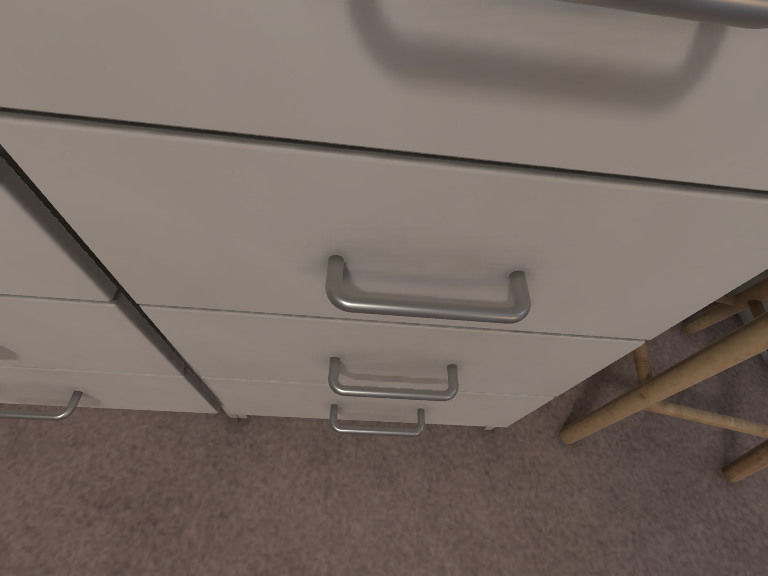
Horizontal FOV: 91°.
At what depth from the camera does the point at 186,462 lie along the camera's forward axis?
608 mm

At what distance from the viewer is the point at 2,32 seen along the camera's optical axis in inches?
5.28

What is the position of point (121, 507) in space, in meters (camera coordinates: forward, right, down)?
(0.566, -0.393, 0.329)

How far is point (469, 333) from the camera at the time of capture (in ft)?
1.07

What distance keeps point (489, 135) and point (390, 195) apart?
0.182 ft

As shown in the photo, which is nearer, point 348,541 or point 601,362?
point 601,362

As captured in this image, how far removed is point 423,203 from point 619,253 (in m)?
0.13

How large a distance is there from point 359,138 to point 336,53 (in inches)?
1.41

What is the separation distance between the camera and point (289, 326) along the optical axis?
1.056 ft

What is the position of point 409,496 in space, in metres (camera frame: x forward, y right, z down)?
(0.618, 0.042, 0.341)

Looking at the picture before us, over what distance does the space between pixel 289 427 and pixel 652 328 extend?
0.56m

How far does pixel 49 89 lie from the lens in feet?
0.50

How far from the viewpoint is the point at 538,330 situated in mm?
319

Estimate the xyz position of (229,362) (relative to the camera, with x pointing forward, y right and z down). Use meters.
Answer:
(0.394, -0.161, 0.078)

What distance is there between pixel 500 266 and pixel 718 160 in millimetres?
115

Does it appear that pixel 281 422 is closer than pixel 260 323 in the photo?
No

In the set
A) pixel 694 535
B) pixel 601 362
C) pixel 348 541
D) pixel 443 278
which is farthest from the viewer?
pixel 694 535

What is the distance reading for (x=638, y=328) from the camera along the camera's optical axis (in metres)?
0.31

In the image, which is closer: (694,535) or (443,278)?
(443,278)

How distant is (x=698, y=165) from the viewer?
17.6 centimetres

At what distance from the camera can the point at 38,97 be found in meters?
0.15

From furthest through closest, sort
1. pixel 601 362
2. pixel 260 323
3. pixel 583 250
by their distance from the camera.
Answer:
pixel 601 362, pixel 260 323, pixel 583 250

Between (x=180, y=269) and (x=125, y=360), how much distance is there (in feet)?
0.70
